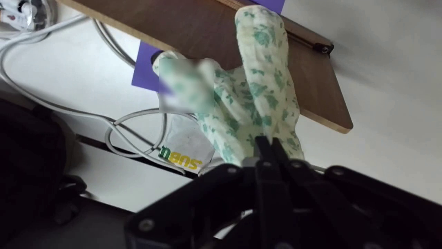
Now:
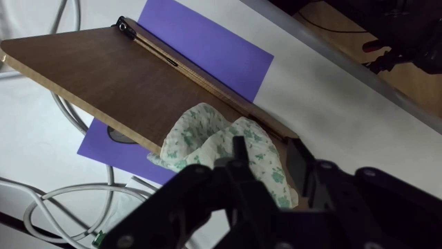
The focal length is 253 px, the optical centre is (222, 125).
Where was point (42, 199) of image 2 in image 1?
[114, 125]
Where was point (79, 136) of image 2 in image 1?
[130, 70]
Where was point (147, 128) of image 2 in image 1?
[176, 42]
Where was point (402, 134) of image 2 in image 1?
out of view
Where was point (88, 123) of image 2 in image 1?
[134, 57]
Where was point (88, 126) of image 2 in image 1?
[135, 60]
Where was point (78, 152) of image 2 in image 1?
[132, 84]
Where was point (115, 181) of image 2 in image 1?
[166, 104]
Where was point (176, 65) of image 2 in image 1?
out of view
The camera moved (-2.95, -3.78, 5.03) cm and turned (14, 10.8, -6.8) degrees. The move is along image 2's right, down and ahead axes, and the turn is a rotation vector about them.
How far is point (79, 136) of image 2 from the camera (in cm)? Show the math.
In image 1: (130, 70)
Lens distortion: small
Corrected for the turn = (130, 70) rotated by (-14, -10.8, 6.8) degrees = (79, 117)
Parallax in y = 117 − 136 = -19 px
Pixels from centre = 117 − 125 = -8 px
Depth = (focal length × move down − pixels from centre × move ahead) / parallax = (253 × (-3.78) − (-8) × 5.03) / (-19) = (-956.34 − (-40.24)) / (-19) = -916.1 / (-19) = 48.2 cm
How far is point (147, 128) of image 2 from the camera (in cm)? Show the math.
In image 1: (176, 42)
Lens distortion: small
Corrected for the turn = (176, 42) rotated by (-14, -10.8, 6.8) degrees = (135, 97)
Parallax in y = 97 − 128 = -31 px
Pixels from centre = 97 − 125 = -28 px
Depth = (focal length × move down − pixels from centre × move ahead) / parallax = (253 × (-3.78) − (-28) × 5.03) / (-31) = (-956.34 − (-140.84)) / (-31) = -815.5 / (-31) = 26.3 cm
